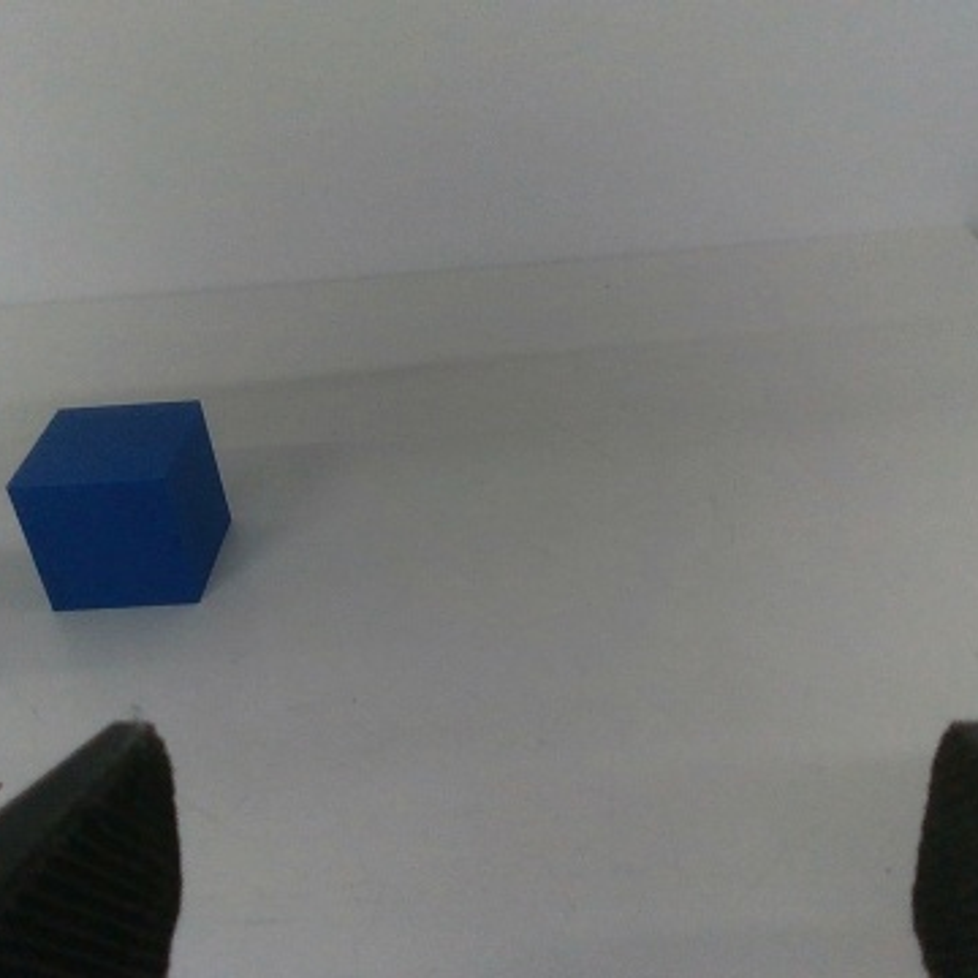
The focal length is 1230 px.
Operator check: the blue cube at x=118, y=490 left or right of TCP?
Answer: left
